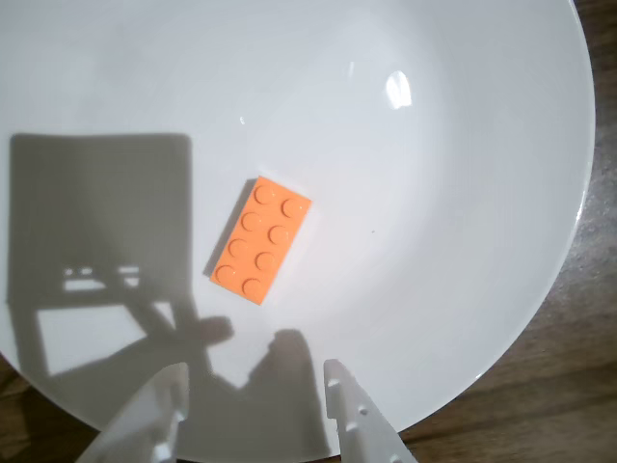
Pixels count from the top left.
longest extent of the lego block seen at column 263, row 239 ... 3.7 cm
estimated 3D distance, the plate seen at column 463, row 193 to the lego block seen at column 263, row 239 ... 6.6 cm
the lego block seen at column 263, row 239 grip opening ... 1.9 cm
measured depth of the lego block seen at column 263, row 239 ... 10.7 cm
